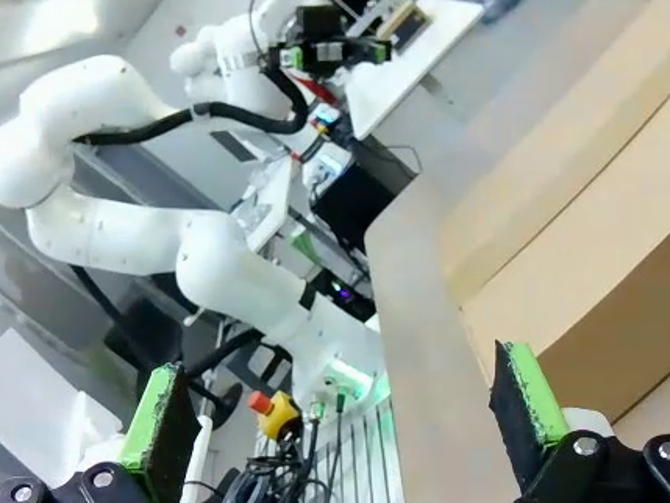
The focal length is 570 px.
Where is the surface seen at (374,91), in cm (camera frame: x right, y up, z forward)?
(14.5, 58.4, 203.2)

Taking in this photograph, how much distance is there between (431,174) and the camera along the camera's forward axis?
0.939m

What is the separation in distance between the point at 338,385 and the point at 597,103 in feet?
1.994

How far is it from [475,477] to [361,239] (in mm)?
1580

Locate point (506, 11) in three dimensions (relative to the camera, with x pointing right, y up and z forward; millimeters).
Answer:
(1276, 1755, 3830)

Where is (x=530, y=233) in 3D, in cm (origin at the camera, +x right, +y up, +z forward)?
(15.0, 1.3, 42.3)

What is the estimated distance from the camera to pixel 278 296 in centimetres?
85.9

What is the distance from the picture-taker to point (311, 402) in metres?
0.931

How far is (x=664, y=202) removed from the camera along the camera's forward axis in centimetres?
32.0

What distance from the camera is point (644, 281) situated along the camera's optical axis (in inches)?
12.42

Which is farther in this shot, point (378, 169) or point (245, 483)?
point (378, 169)

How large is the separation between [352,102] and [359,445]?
1601 millimetres

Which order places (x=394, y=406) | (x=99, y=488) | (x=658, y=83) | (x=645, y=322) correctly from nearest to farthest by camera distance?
(x=99, y=488) < (x=645, y=322) < (x=658, y=83) < (x=394, y=406)

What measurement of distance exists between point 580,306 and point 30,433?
1101 mm

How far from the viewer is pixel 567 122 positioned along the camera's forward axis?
0.482m

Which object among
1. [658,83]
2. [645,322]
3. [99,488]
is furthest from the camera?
[658,83]

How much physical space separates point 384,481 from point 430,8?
1.938 meters

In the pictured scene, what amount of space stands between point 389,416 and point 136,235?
0.460m

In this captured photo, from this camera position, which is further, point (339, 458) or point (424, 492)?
point (339, 458)

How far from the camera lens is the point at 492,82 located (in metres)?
3.245

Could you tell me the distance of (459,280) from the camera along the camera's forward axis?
462 mm

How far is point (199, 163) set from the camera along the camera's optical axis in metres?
5.079

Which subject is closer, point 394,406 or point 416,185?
point 394,406
